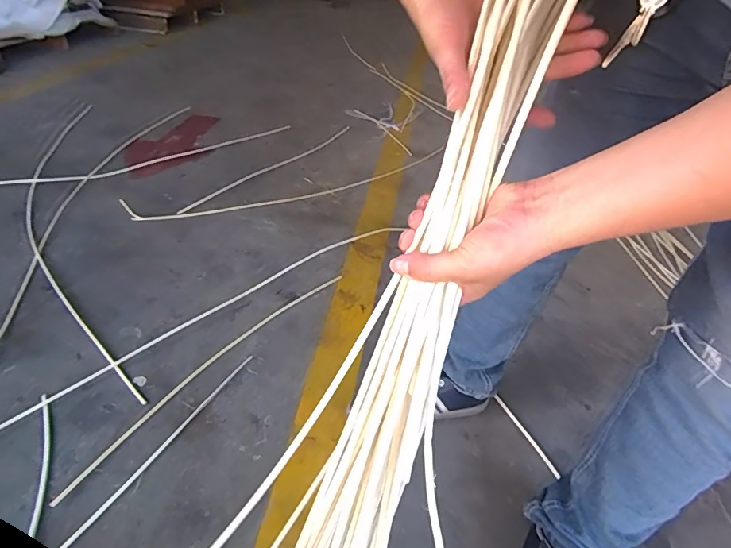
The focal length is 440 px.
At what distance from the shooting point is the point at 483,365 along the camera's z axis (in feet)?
2.449

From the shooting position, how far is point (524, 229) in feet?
1.085

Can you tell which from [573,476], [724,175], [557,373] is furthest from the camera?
[557,373]

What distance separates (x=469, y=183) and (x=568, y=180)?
73 millimetres

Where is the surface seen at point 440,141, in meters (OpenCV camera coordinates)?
(0.320, -0.564, 1.897)

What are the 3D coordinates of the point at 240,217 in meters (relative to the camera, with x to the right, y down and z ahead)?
(-0.381, -0.173, 1.353)

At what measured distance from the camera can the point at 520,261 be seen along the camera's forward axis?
33.8 cm

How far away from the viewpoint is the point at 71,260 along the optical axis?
1114mm

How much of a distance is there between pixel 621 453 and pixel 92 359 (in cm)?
90.5

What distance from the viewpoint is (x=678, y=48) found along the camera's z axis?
40.9cm

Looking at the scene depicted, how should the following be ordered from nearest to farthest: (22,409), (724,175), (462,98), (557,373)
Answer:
1. (724,175)
2. (462,98)
3. (22,409)
4. (557,373)

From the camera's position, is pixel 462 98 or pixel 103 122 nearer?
pixel 462 98

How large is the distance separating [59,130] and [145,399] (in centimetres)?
141.7

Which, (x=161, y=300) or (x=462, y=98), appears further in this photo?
(x=161, y=300)

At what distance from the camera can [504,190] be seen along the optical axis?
1.165 feet

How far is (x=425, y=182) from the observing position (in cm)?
159.2

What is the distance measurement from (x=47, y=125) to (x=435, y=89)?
6.195 feet

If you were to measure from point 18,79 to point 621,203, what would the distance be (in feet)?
9.037

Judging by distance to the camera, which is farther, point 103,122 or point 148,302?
point 103,122

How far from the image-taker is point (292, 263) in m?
1.163

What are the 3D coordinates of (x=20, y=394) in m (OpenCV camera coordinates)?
(-0.616, 0.215, 0.794)

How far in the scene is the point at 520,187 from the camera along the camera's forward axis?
1.147 ft

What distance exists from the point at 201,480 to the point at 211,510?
0.173ft
